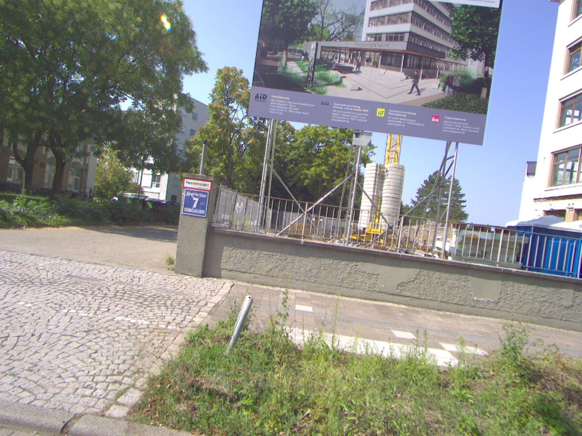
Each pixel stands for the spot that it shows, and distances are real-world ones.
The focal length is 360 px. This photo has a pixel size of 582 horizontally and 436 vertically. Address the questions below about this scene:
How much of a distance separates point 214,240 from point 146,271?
1.42m

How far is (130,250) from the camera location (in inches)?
371

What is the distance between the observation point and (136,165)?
17.4 m

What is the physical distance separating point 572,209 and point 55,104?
30.7 meters

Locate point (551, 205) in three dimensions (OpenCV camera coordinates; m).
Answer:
(18.92, -0.85, 27.01)

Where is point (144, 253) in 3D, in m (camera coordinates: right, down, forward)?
(-3.90, 0.89, 9.36)

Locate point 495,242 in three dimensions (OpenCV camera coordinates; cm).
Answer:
(473, 54, 851)

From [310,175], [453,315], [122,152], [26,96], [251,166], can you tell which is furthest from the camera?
[251,166]

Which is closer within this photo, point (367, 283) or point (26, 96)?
point (367, 283)

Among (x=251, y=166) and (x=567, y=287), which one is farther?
(x=251, y=166)

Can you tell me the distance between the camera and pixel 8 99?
41.9 ft

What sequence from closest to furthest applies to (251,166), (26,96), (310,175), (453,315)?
(453,315), (26,96), (310,175), (251,166)

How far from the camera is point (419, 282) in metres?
7.13

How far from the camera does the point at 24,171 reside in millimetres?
25725

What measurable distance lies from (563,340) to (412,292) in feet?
8.10

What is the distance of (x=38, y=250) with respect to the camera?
24.6 feet

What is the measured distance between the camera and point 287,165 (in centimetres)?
4476

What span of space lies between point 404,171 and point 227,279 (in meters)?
24.4

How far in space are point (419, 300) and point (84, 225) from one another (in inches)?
487

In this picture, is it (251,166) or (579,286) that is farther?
(251,166)

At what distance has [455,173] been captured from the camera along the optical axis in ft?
25.3

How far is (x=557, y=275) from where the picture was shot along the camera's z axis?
23.2 feet

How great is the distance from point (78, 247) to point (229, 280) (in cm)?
418
